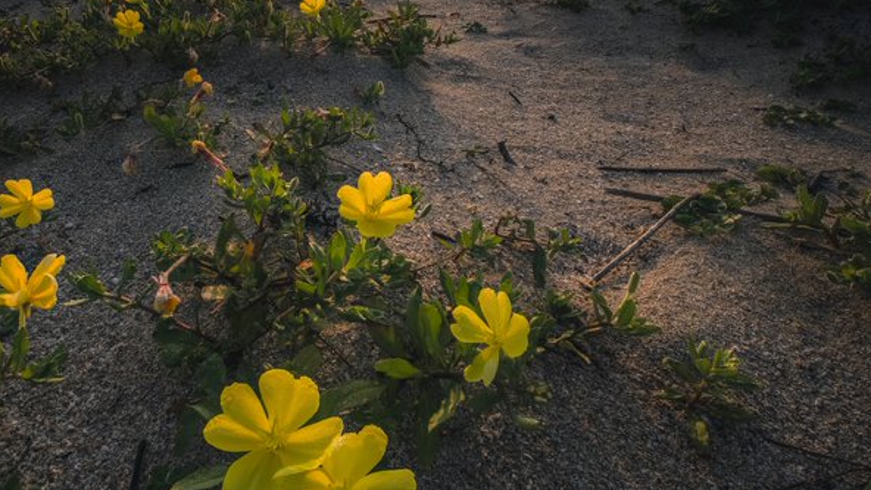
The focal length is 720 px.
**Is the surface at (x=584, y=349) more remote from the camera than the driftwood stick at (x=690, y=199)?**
no

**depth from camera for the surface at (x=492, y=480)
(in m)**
0.387

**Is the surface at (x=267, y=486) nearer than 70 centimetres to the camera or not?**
yes

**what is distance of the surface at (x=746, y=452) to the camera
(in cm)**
40.2

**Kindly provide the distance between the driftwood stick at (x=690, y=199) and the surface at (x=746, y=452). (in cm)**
26.5

